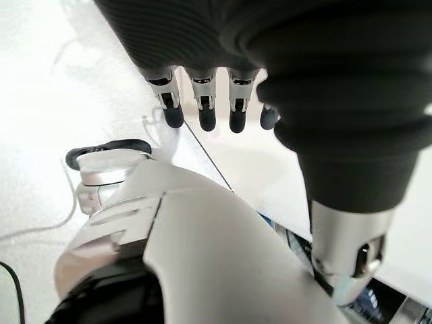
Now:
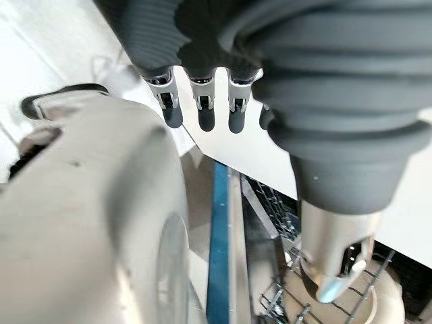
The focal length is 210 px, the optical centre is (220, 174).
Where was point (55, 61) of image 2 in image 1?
[102, 116]
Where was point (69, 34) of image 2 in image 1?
[118, 91]
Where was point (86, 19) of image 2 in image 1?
[135, 77]
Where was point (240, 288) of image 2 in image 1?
out of view
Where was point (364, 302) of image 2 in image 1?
out of view
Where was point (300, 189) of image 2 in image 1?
on the gripper
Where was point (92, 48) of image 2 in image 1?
[138, 103]
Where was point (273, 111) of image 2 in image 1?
on the gripper
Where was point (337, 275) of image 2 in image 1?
on the gripper
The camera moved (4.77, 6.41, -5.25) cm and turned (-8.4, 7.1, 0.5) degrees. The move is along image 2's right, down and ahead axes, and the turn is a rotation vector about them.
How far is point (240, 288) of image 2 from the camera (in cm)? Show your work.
Match in image 1: out of view, so can't triangulate
Depth by eye ≈ 40.6 cm
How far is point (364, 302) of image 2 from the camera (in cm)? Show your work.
Match in image 1: out of view, so can't triangulate
Depth by eye ≈ 34.3 cm
